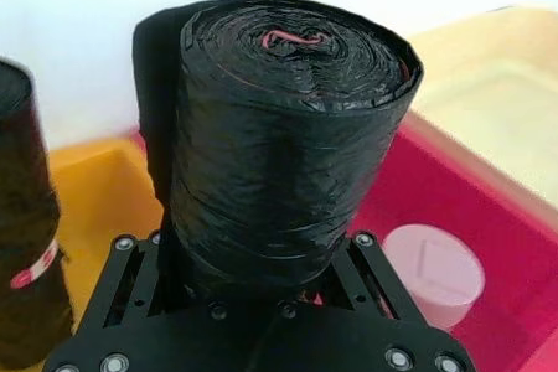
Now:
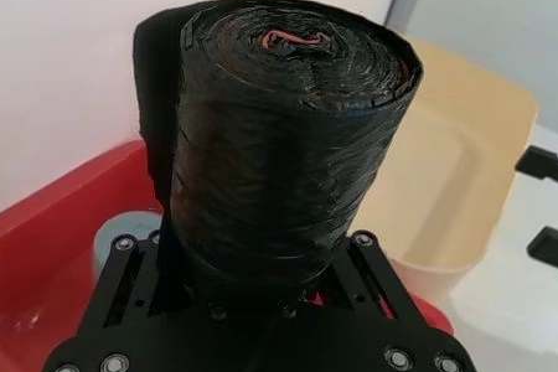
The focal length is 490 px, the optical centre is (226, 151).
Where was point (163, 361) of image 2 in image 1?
on the gripper
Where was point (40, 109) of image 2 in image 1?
hidden
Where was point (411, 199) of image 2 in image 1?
out of view
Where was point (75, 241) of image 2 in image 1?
hidden
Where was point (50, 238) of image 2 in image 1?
hidden
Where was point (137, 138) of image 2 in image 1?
hidden
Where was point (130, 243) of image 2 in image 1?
on the gripper
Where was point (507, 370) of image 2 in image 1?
out of view
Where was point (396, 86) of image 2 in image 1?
on the gripper
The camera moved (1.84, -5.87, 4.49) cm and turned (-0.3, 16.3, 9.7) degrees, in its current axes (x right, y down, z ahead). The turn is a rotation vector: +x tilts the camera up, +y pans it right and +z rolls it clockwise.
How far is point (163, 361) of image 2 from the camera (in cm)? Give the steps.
Same point in image 1: it moves with the camera, so can't triangulate
Estimated depth ≈ 9.8 cm
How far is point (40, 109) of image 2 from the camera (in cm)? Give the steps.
Same point in image 1: hidden, so can't triangulate
Estimated depth ≈ 26.9 cm
